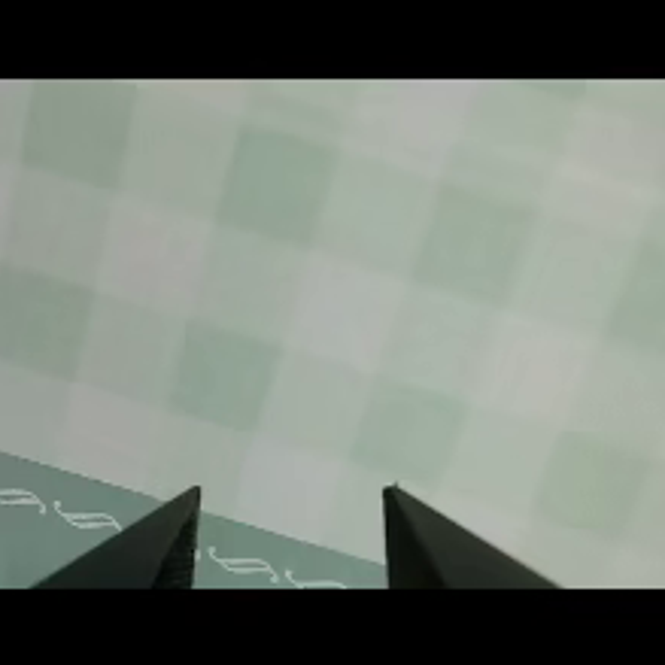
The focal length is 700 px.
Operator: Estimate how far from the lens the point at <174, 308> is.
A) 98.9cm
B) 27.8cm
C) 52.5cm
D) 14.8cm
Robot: B
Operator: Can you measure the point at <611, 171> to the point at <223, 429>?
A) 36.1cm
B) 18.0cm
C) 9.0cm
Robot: B
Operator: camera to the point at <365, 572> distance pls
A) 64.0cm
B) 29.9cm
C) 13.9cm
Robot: B
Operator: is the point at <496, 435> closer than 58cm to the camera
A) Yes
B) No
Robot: A
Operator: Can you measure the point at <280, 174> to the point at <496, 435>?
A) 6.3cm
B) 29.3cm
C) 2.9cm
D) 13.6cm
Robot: D
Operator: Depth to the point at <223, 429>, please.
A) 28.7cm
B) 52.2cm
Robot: A
